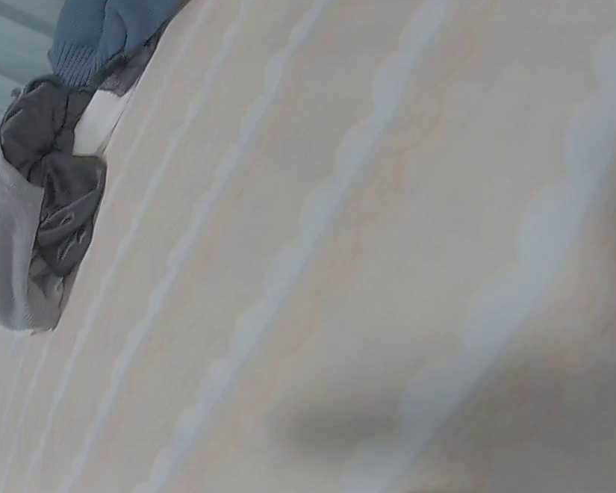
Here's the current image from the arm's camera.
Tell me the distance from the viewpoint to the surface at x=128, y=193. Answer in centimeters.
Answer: About 28.8 centimeters from the camera.
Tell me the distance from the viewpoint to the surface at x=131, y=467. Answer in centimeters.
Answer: About 17.3 centimeters from the camera.
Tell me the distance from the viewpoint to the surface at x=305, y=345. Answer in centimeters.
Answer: About 13.9 centimeters from the camera.
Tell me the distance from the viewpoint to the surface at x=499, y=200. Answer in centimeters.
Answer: About 11.7 centimeters from the camera.
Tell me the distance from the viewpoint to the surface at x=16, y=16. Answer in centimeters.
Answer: About 103.4 centimeters from the camera.
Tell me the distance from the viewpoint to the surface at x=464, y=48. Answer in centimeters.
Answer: About 14.2 centimeters from the camera.
